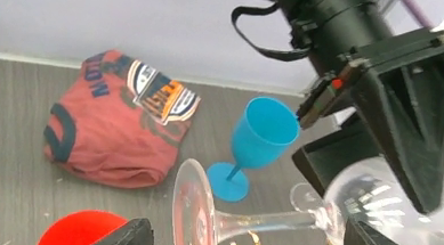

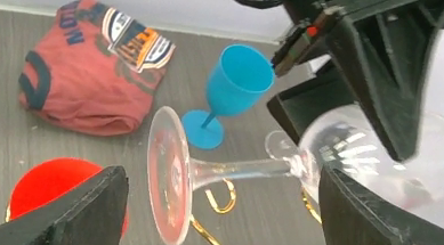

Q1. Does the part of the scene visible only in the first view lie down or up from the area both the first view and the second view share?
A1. up

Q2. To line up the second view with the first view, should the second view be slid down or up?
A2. down

